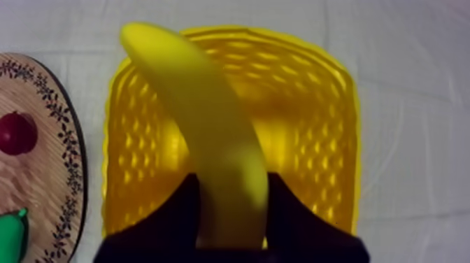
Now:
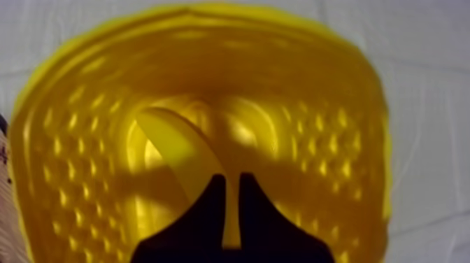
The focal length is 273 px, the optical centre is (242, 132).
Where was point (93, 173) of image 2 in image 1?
[145, 131]
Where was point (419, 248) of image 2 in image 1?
[394, 240]
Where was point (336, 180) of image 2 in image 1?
[325, 155]
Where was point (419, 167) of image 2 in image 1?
[396, 169]
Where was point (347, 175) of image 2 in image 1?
[333, 150]
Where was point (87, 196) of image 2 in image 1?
[139, 146]
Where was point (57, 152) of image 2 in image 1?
[129, 106]
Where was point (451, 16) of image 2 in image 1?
[435, 51]
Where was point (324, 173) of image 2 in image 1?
[316, 152]
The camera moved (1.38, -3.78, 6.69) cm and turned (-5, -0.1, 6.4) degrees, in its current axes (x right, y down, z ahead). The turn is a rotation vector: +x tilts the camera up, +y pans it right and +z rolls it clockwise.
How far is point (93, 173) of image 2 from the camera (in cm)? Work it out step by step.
Match in image 1: (145, 131)
Lens distortion: too large to triangulate
Depth by eye ≈ 15.6 cm
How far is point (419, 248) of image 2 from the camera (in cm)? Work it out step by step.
Match in image 1: (394, 240)
Lens distortion: too large to triangulate
Depth by eye ≈ 23.9 cm
